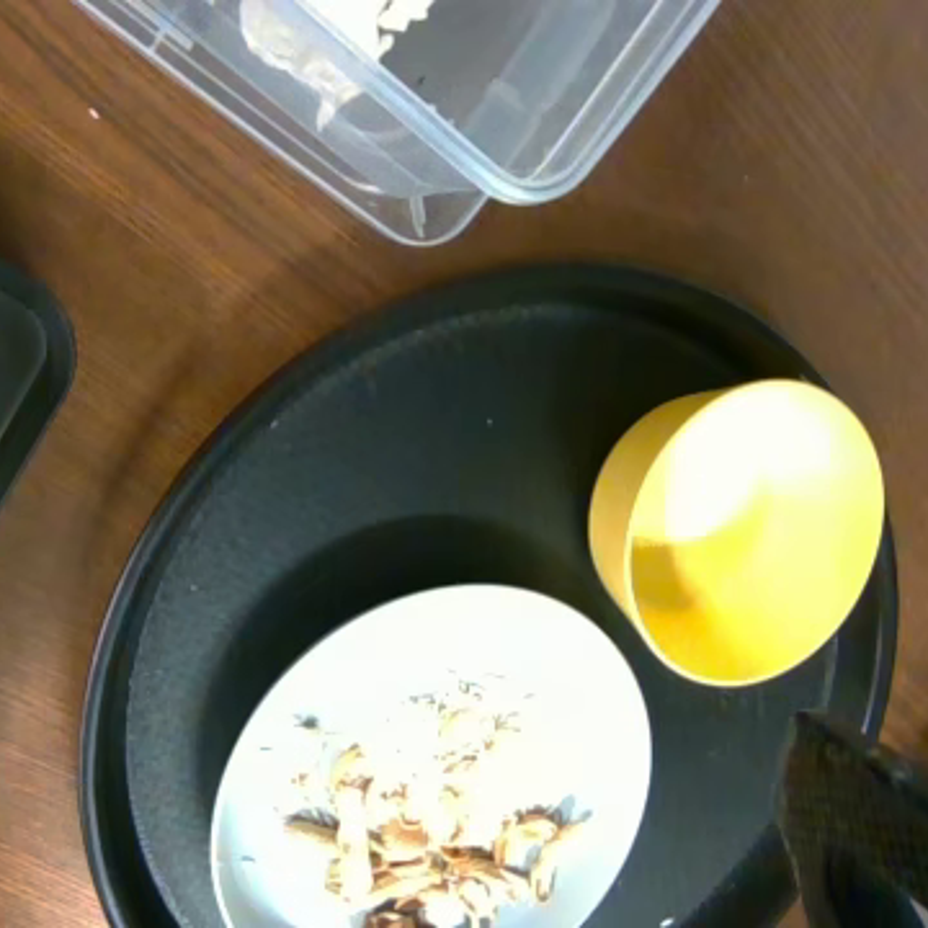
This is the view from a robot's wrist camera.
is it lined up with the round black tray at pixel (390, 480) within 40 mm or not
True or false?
False
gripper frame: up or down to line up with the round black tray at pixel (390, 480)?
Down
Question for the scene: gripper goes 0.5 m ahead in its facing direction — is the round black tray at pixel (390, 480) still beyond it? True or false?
False
